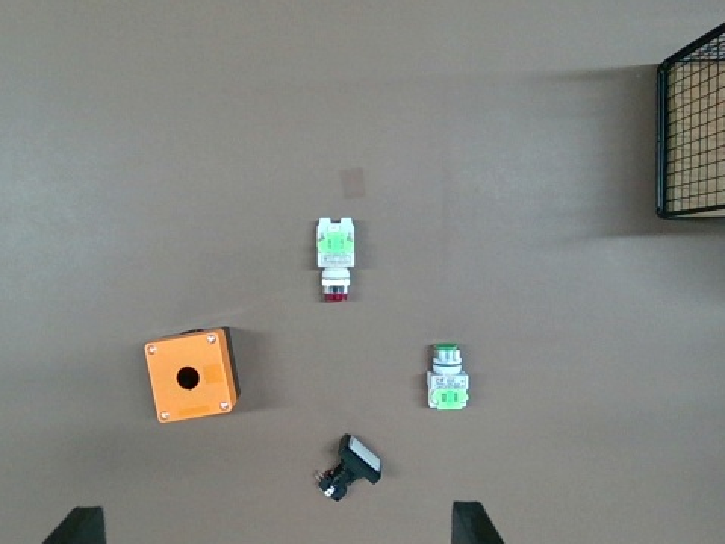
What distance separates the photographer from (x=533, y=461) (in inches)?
24.61

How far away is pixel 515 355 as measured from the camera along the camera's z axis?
622 mm

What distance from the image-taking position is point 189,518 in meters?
0.602

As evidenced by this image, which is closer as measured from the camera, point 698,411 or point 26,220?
point 26,220

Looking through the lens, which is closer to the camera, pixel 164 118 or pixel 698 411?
pixel 164 118

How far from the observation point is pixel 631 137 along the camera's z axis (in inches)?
24.69

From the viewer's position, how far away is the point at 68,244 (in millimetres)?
590

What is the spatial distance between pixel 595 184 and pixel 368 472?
1.230ft

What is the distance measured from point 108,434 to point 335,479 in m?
0.245

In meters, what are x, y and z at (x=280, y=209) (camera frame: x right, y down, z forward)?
(-0.085, -0.064, 0.605)

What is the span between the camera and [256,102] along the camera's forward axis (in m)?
0.601

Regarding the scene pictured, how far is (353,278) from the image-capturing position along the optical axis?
2.003 ft

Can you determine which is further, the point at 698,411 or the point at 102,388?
the point at 698,411

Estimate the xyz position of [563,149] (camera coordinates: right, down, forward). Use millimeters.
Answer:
(205, -125, 623)

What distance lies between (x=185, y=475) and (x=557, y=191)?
489mm

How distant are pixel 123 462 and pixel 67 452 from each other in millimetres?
61

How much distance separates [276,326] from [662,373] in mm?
408

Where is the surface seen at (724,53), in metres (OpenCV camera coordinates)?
(0.352, -0.212, 0.606)

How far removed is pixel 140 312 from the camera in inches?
23.46

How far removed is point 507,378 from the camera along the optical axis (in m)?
0.622

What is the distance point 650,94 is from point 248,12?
0.419 meters
